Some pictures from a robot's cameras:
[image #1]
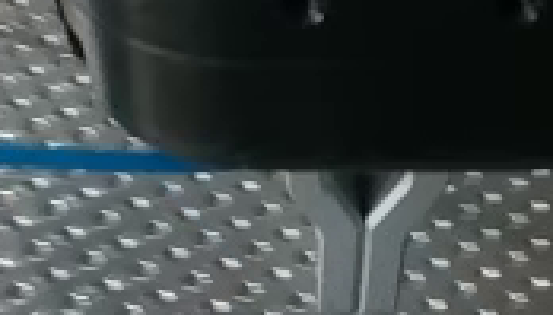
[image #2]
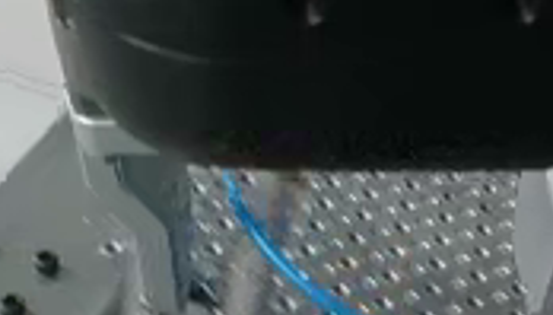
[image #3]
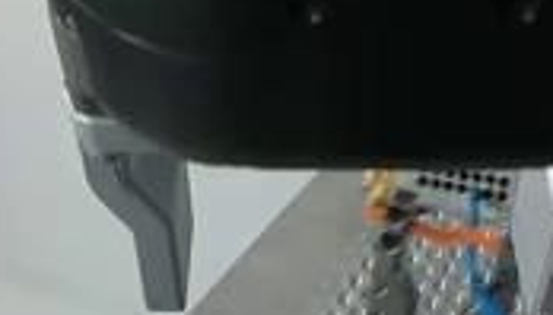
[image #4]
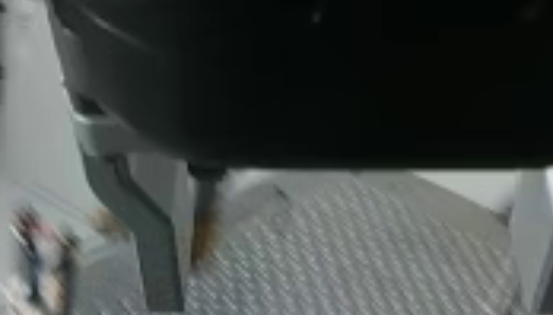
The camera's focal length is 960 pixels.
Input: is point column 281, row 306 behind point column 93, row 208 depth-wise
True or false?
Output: False
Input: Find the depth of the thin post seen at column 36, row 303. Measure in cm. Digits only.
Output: 44.3
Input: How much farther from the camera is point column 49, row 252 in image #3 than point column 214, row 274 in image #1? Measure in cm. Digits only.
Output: 129.8
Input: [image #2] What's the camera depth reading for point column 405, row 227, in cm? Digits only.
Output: 47.8
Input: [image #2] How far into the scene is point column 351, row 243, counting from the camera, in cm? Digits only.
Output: 45.7
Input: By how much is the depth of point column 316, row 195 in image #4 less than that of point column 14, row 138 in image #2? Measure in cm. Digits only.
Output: 83.6
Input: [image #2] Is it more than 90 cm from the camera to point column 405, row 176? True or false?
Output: False
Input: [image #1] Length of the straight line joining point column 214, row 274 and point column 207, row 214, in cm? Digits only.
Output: 2.9
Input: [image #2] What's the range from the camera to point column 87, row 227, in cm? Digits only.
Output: 43.0
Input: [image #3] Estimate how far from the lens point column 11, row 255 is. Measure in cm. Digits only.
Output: 168.9
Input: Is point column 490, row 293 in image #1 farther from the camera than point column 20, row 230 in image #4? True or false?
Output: False
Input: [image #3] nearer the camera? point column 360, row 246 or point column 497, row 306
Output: point column 497, row 306
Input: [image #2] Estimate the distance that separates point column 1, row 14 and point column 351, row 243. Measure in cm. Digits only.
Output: 144.4
